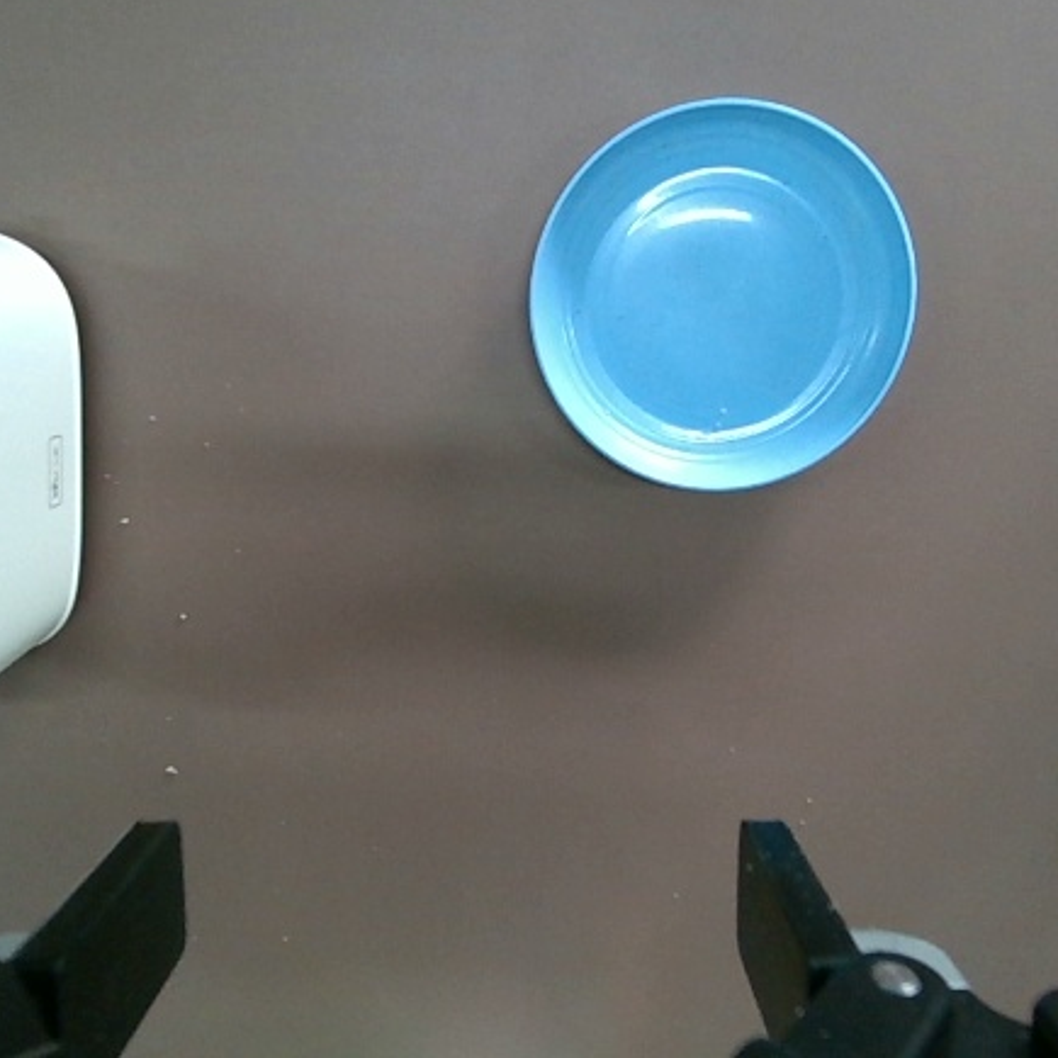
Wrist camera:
which way must the blue plate at (723, 273) travel sideways to end up centred in the photo?

left

Is the width of the blue plate at (723, 273) smaller than 10 centimeters?

no

